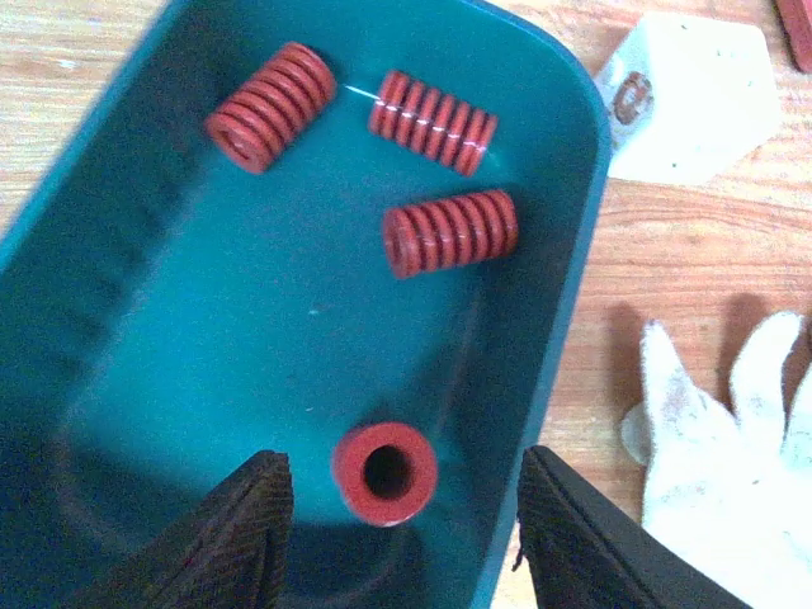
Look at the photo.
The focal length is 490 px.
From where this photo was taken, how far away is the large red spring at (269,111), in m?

0.203 m, roughly.

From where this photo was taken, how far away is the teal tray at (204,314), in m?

0.200 m, roughly.

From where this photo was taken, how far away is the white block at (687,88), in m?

0.204 m, roughly.

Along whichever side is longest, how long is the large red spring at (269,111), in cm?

5.8 cm end to end.

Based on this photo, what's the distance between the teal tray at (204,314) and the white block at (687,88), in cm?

Straight line: 22.1 cm.

